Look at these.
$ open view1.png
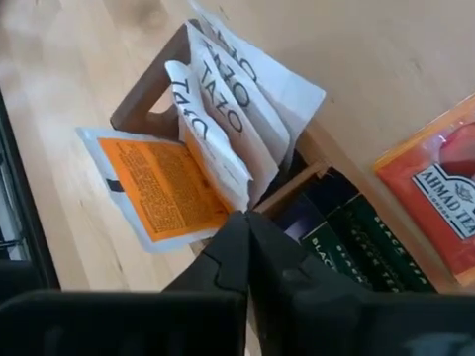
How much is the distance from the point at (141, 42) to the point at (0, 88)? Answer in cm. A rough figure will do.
24
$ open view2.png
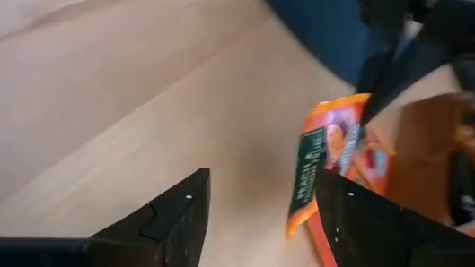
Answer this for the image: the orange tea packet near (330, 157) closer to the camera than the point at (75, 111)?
No.
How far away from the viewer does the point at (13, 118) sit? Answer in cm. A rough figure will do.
10
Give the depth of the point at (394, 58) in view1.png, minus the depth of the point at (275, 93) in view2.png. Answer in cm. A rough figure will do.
-4
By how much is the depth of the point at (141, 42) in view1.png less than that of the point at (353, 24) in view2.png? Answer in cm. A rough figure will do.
7
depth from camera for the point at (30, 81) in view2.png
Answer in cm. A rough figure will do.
10
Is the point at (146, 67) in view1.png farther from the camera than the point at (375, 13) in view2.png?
Yes.
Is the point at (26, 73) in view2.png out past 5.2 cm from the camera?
Yes.
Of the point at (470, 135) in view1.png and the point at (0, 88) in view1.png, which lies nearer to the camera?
point at (470, 135) in view1.png
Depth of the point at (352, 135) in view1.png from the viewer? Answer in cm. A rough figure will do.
17
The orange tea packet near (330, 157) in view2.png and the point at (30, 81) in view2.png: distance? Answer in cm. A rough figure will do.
13
